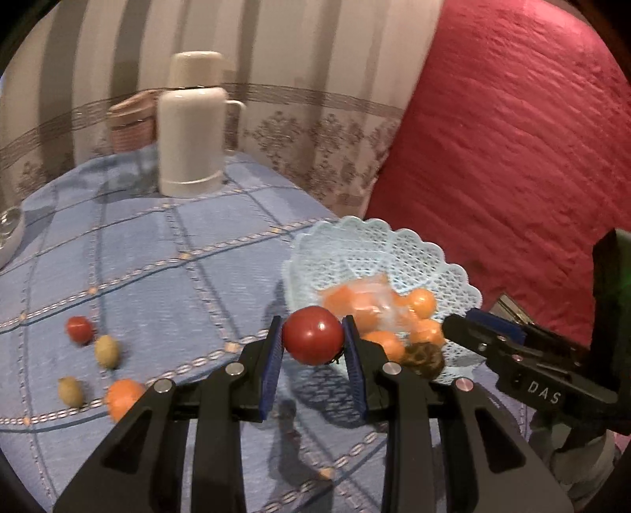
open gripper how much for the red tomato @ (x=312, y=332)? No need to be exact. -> 28 mm
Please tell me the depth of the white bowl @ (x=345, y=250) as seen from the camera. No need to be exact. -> 282 mm
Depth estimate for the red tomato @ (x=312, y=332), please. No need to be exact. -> 105 mm
